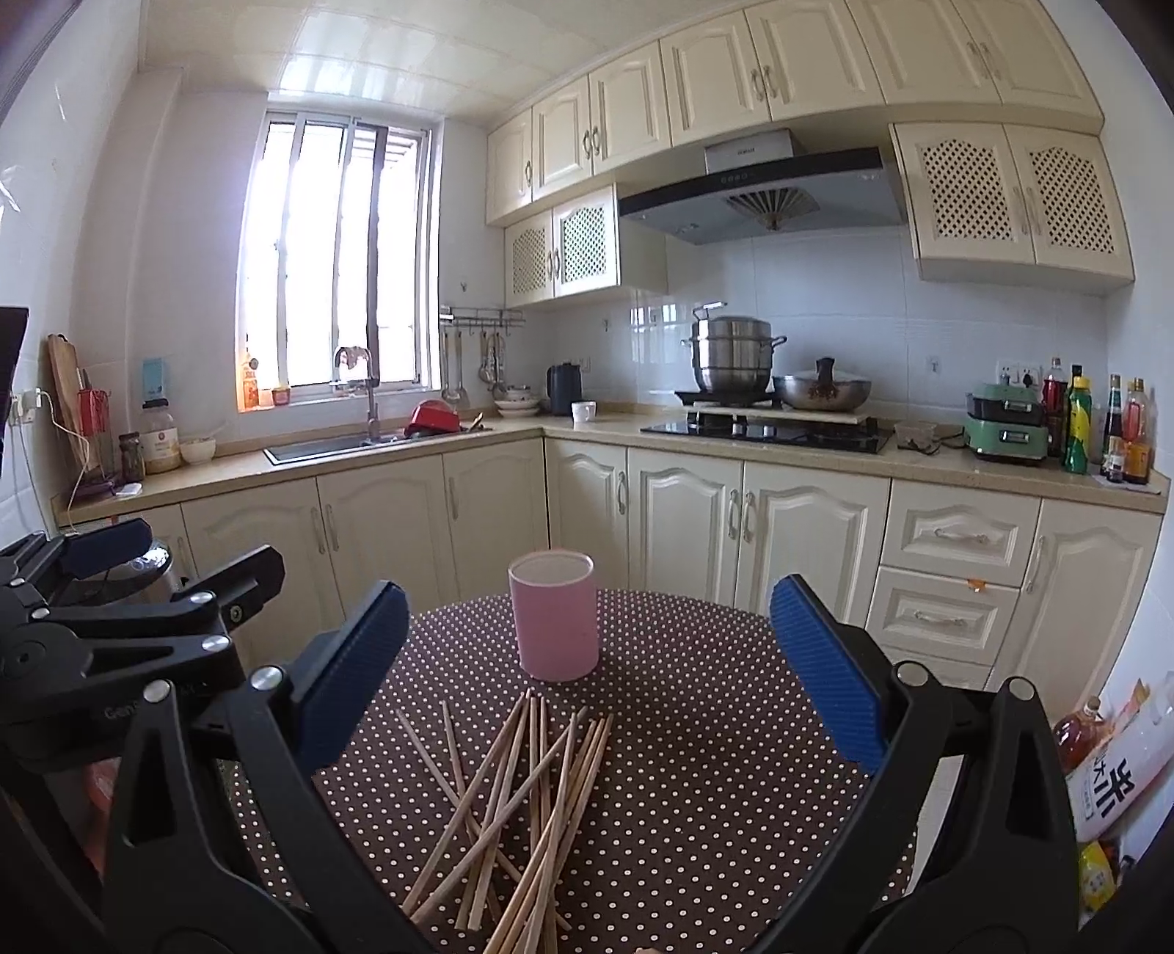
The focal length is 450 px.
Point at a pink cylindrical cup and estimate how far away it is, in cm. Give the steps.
Pixel: (551, 615)
Edges: (514, 620), (597, 611)
Size in pixels = √((597 - 514)² + (620 - 611)²) = 83 px
True size ≈ 7.7 cm
Distance = focal length · true size / size in pixels = 450 · 7.7 / 83 = 41.7 cm
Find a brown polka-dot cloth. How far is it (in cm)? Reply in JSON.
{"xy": [698, 734], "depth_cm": 30.9}
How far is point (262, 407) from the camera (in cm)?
140.9
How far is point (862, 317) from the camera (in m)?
1.34
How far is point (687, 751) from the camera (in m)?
0.29
